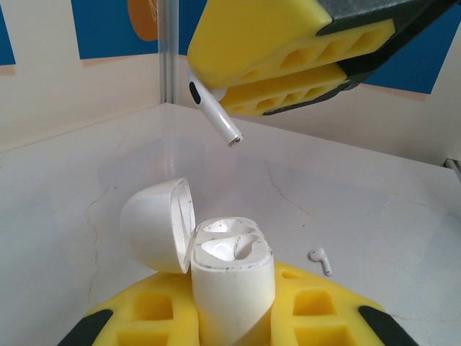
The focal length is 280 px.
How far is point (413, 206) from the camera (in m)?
0.422
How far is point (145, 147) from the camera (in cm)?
52.5
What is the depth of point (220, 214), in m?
0.365
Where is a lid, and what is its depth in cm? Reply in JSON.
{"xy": [157, 218], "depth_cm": 6.3}
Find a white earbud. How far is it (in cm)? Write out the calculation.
Pixel: (318, 255)
Edges: (313, 250), (330, 268)
Apparent span = sqrt((330 - 313)**2 + (268 - 250)**2) = 25 px
Physical span ~ 2.5 cm
Depth = focal length * physical span / apparent span = 280 * 2.5 / 25 = 28.0 cm
